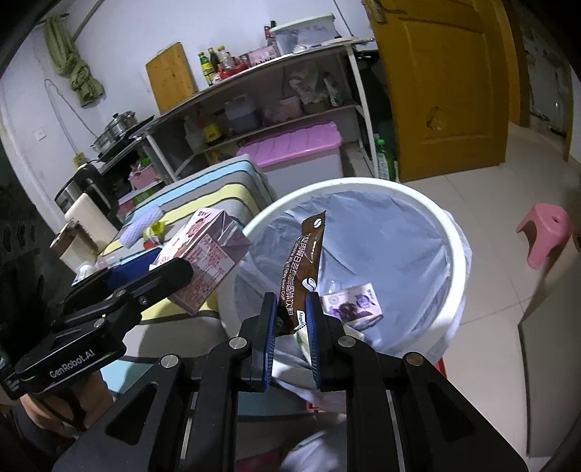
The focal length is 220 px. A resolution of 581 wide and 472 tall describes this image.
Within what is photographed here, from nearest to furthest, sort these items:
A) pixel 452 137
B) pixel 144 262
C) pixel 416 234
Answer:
pixel 144 262 < pixel 416 234 < pixel 452 137

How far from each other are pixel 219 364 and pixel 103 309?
2.65 inches

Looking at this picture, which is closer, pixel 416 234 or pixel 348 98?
pixel 416 234

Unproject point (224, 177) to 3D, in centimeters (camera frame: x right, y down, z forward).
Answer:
(-11.6, -12.0, 38.3)

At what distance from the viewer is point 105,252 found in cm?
39.8

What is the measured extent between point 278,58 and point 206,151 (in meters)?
0.737

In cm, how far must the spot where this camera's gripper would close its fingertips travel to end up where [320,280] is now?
20.7

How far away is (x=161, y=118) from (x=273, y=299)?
3.345 feet

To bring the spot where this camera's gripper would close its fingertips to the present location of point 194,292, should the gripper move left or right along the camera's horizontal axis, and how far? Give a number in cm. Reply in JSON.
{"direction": "left", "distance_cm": 6.7}

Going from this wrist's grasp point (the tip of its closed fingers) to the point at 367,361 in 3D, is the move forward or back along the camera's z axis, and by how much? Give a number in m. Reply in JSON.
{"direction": "back", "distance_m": 0.067}

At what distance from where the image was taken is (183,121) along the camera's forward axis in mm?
1001

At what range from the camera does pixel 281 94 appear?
38.30 inches

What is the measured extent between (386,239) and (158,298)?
0.238m

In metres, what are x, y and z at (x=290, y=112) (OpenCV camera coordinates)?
(0.009, -0.626, 0.938)

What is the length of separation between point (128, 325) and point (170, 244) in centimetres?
8.8

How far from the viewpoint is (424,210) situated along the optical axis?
0.603 feet

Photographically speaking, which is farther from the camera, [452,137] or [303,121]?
[303,121]

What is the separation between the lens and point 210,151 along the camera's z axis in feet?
3.782

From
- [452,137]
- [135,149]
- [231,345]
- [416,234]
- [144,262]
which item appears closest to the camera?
[231,345]

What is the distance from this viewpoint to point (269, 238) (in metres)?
0.263

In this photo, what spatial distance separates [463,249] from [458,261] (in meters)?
0.015

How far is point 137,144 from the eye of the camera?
788 mm

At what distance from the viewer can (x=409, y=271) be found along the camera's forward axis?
21.5 centimetres

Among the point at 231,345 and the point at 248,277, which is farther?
the point at 248,277

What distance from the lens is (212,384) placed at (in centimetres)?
5.2

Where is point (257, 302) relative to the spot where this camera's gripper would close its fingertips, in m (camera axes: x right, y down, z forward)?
(-0.034, 0.025, 0.096)

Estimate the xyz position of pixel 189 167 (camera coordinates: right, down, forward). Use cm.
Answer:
(-54.3, -41.7, 109.0)
